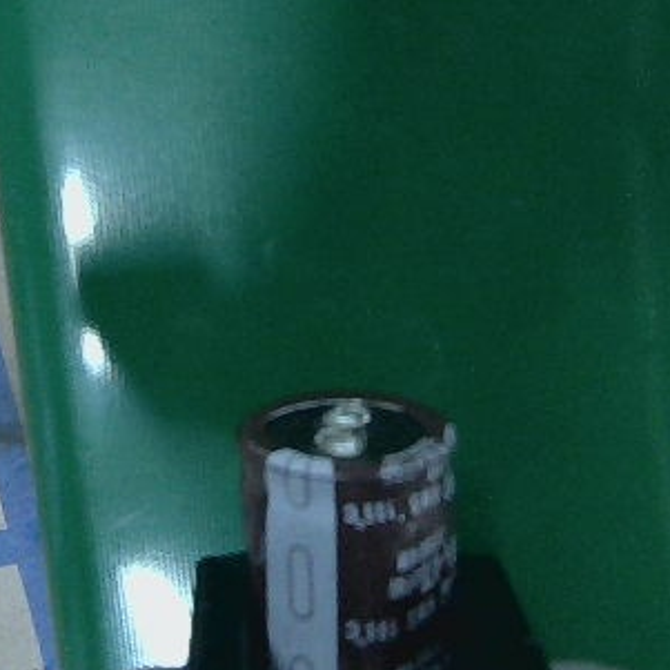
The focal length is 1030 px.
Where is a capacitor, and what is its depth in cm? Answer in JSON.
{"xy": [346, 470], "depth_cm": 13.7}
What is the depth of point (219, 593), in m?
0.145
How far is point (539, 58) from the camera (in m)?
0.183
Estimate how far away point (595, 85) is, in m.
0.185
